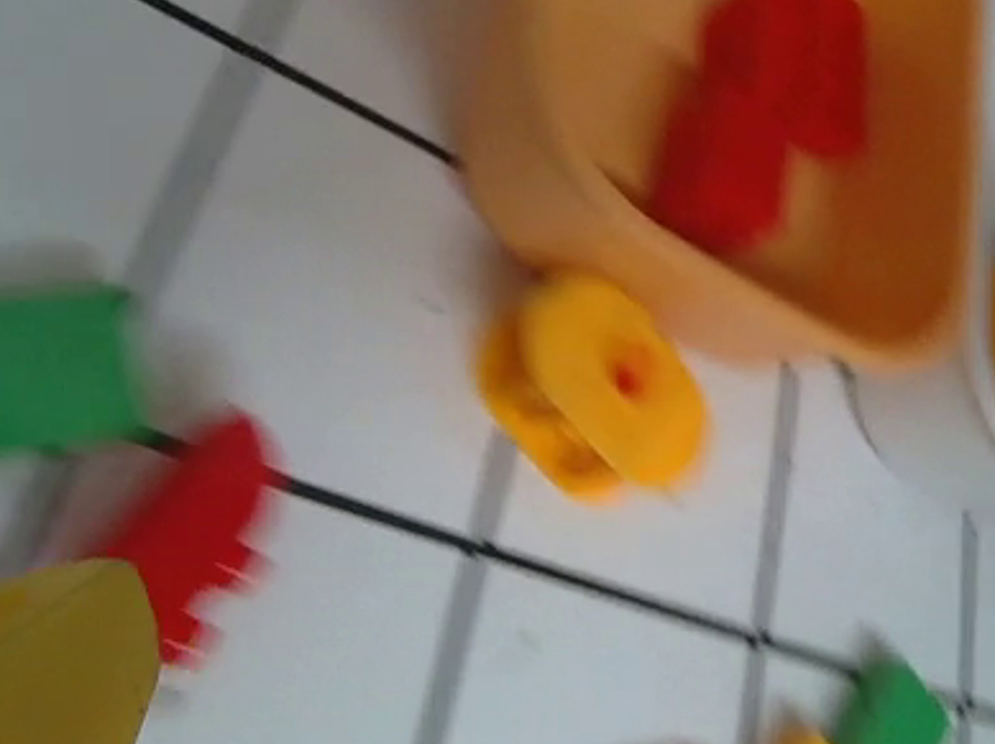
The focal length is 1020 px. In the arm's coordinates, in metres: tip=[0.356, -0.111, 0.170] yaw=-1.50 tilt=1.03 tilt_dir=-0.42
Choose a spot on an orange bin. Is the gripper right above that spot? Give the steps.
Orange bin: at (592, 62)
Going straight down, the gripper lands at: (211, 638)
Error right in the picture: about 0.098 m
Error up in the picture: about 0.177 m
Picture right, in the arm's axes = (cos(yaw), sin(yaw)) = (cos(-1.50), sin(-1.50)) = (0.071, -0.997)
Picture up, in the arm's axes = (-sin(yaw), cos(yaw)) = (0.997, 0.071)
Move = error right * picture right + error up * picture up = 0.098 * (0.071, -0.997) + 0.177 * (0.997, 0.071) = (0.183, -0.085) m
Target = tip + move = (0.356, -0.111) + (0.183, -0.085) = (0.539, -0.196) m
Distance to move = sqrt(0.183^2 + (-0.085)^2) = 0.202 m
Lined up (within 0.02 m)? 0.202 >= 0.02, so no
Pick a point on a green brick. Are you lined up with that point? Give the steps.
Green brick: at (14, 369)
Going straight down, the gripper lands at: (211, 638)
Error right in the picture: about -0.042 m
Error up in the picture: about 0.048 m
Picture right, in the arm's axes = (cos(yaw), sin(yaw)) = (cos(-1.50), sin(-1.50)) = (0.071, -0.997)
Picture up, in the arm's axes = (-sin(yaw), cos(yaw)) = (0.997, 0.071)
Move = error right * picture right + error up * picture up = -0.042 * (0.071, -0.997) + 0.048 * (0.997, 0.071) = (0.045, 0.045) m
Target = tip + move = (0.356, -0.111) + (0.045, 0.045) = (0.401, -0.066) m
Distance to move = sqrt(0.045^2 + 0.045^2) = 0.064 m
Lined up (within 0.02 m)? 0.064 >= 0.02, so no
